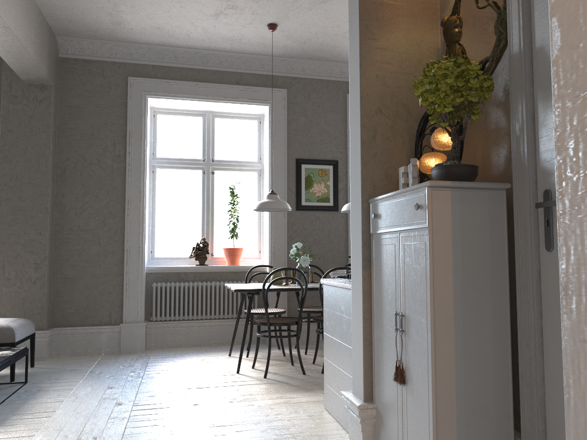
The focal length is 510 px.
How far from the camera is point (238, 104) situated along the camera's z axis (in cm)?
587

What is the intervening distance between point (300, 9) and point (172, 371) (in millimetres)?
3488

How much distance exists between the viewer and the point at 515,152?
2.02m

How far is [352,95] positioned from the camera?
2.71 m

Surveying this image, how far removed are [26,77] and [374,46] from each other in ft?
12.9

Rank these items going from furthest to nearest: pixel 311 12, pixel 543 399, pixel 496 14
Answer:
1. pixel 311 12
2. pixel 496 14
3. pixel 543 399

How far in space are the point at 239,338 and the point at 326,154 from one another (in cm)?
239

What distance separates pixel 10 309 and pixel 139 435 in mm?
2885

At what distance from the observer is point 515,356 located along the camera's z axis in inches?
82.1

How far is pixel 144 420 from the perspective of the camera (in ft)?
10.3

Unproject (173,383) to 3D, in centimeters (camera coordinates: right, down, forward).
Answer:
(-113, 130, 405)

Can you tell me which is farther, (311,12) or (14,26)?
(311,12)

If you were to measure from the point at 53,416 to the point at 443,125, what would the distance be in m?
2.97

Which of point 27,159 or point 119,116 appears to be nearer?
point 27,159

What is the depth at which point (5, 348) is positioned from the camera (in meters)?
4.01

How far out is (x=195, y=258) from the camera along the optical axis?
5.83 metres

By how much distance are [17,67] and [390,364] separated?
445 centimetres

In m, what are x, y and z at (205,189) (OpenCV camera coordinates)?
(-1.31, -0.36, 6.06)

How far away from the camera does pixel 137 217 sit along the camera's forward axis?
547cm

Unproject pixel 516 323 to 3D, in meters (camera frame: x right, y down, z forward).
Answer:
(0.82, 0.42, 2.08)

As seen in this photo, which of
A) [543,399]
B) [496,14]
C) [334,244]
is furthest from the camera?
[334,244]

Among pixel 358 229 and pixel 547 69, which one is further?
pixel 358 229

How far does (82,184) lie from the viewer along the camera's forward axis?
5378 millimetres
